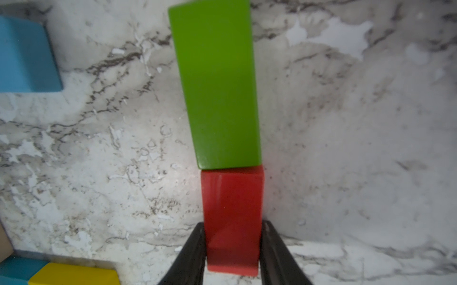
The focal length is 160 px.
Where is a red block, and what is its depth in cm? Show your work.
Location: (232, 197)
Endpoints: (204, 224), (261, 220)
Span in pixels = √((261 - 204)² + (224 - 220)²) = 57 px
True span ≈ 2.9 cm
Distance = focal length × true span / span in pixels = 160 × 2.9 / 57 = 8.1 cm
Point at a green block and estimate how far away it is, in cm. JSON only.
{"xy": [217, 86], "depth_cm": 6.2}
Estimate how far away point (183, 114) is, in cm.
8.2
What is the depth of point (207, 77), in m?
0.061
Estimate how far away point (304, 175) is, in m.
0.084
